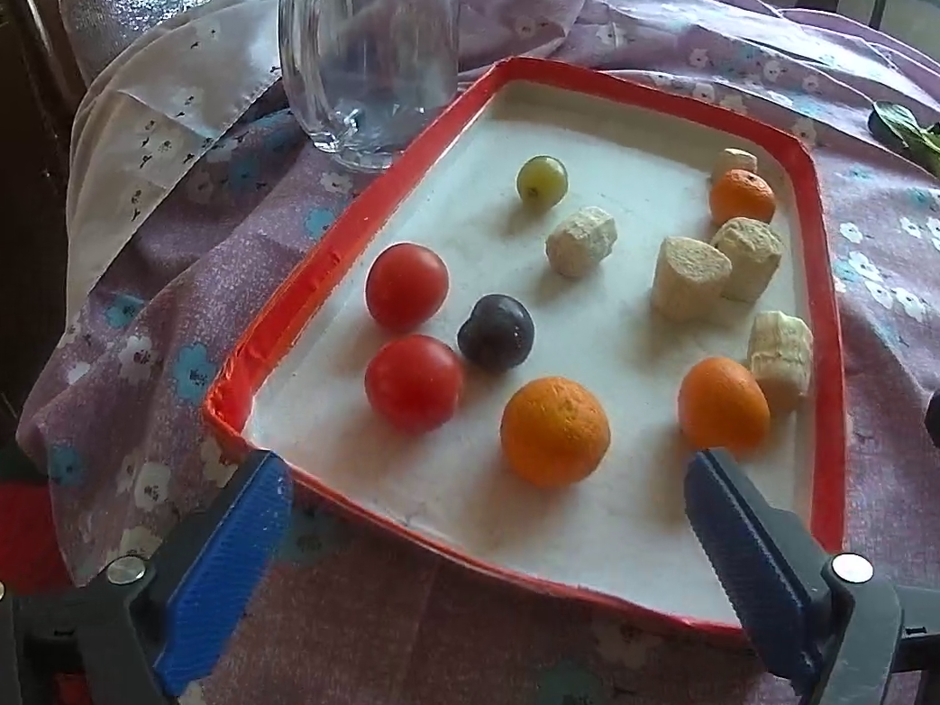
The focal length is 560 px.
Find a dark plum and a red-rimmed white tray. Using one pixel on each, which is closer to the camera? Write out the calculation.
Dark plum: at (496, 332), depth ≈ 19.7 cm
Red-rimmed white tray: at (817, 267), depth ≈ 23.8 cm
Comparison: 19.7 < 23.8
Closer: dark plum
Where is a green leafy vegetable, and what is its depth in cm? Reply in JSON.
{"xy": [924, 141], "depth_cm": 37.9}
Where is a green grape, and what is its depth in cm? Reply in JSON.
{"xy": [543, 179], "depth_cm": 26.6}
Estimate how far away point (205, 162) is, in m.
0.283
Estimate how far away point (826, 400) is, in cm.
18.4
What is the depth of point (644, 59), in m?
0.410
